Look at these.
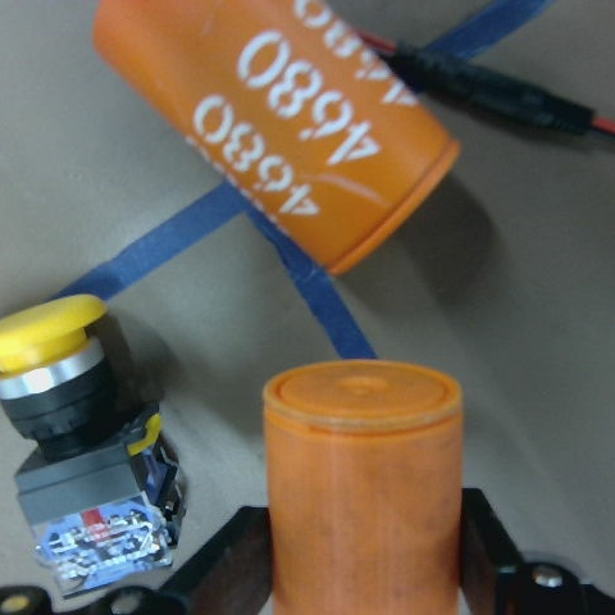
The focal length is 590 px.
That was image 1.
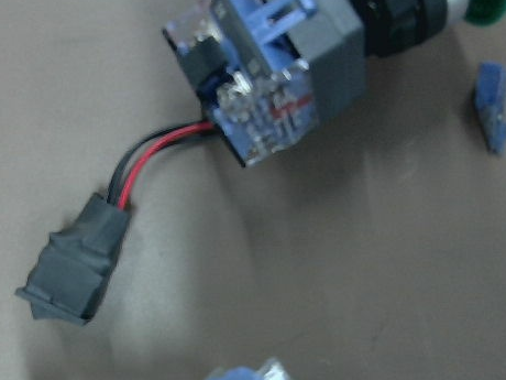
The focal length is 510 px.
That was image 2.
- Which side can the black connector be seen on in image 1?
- Right.
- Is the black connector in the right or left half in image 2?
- Left.
